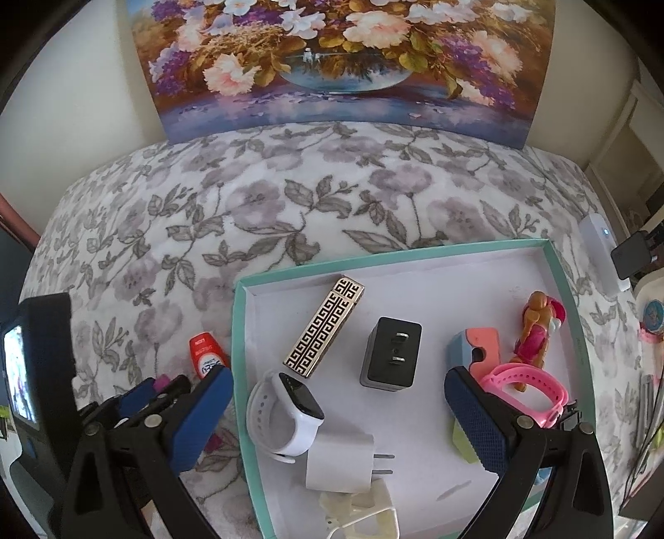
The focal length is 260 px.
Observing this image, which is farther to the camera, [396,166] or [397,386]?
[396,166]

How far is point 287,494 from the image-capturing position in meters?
0.149

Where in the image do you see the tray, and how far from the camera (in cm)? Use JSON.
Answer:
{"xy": [241, 331], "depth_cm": 18.0}

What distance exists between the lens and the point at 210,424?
8.0cm

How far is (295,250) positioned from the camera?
225mm

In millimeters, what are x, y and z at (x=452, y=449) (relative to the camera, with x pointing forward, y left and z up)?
(155, -90, -122)

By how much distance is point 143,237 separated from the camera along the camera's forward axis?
25.1cm

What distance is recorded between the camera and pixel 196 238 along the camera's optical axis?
0.793 ft

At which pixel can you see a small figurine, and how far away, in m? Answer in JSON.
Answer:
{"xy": [535, 328], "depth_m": 0.151}

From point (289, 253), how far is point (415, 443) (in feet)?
0.625

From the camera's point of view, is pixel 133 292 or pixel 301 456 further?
pixel 133 292

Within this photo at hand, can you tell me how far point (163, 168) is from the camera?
303mm

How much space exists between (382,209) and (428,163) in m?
0.102

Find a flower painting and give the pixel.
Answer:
(340, 62)

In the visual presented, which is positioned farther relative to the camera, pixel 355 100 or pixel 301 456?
pixel 355 100

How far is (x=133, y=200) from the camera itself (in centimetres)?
28.5

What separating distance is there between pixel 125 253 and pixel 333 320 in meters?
0.287

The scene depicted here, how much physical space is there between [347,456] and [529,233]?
0.951ft

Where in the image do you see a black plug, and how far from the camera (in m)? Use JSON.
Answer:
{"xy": [390, 352], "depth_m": 0.139}

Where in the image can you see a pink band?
(530, 389)

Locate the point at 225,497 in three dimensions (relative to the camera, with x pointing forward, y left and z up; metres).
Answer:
(0.148, 0.094, -0.174)

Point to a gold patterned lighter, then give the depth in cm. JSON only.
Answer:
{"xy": [324, 328], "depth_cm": 18.2}

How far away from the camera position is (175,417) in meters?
0.066
